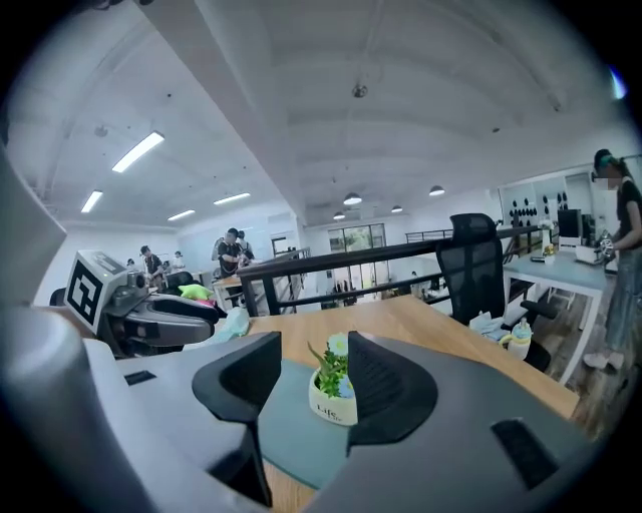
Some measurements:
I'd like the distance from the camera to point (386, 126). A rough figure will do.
9 ft.
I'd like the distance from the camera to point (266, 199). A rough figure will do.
16 ft.
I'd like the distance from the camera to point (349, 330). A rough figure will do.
2 ft.
